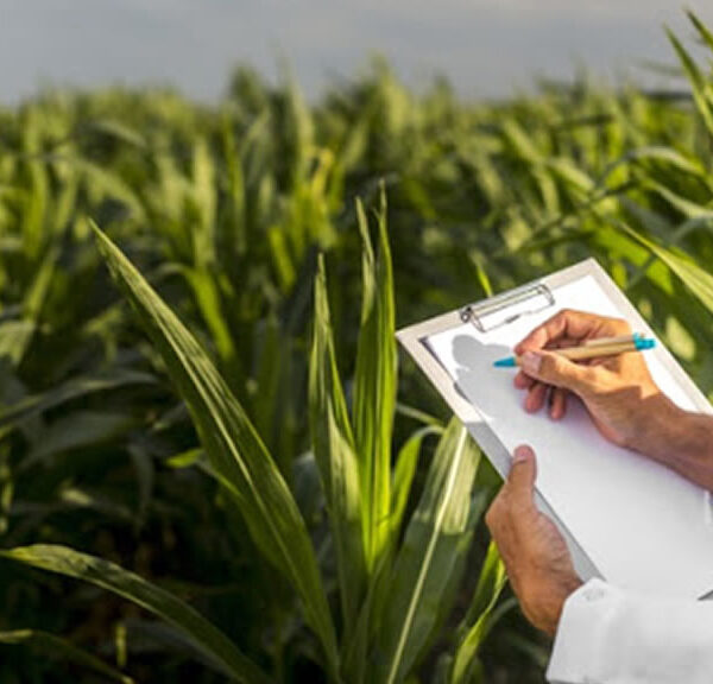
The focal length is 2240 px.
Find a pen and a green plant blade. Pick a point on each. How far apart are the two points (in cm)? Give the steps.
Pen: pixel (593, 349), depth ≈ 191.3 cm
Green plant blade: pixel (233, 447), depth ≈ 202.8 cm
Difference across the image ≈ 32.6 cm
Depth difference = 202.8 - 191.3 = 11.5 cm
Total distance = √(difference across the image² + depth difference²) = √(32.6² + 11.5²) = 34.6 cm
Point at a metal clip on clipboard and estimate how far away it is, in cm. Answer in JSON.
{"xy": [508, 306], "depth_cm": 196.0}
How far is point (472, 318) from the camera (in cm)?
193.8
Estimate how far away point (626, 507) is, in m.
1.875
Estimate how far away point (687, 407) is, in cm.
196.9
